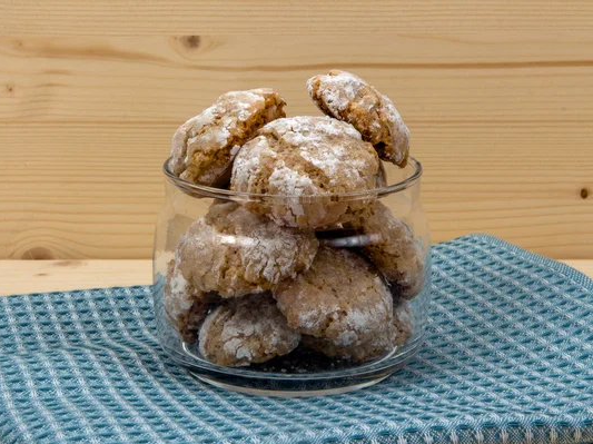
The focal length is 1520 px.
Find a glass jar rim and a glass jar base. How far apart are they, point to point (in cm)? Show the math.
Glass jar rim: pixel (260, 196), depth ≈ 50.8 cm
Glass jar base: pixel (302, 378), depth ≈ 52.7 cm
Gap across the image ≈ 6.4 cm
Depth gap = 52.7 - 50.8 = 1.9 cm
Distance = sqrt(gap across the image^2 + depth gap^2) = sqrt(6.4^2 + 1.9^2) = 6.7 cm
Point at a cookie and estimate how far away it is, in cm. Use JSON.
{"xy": [305, 169], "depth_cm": 50.8}
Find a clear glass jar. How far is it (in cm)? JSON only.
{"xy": [292, 283], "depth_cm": 51.6}
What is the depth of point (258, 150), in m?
0.508
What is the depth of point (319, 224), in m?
0.510
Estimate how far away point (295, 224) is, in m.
0.510
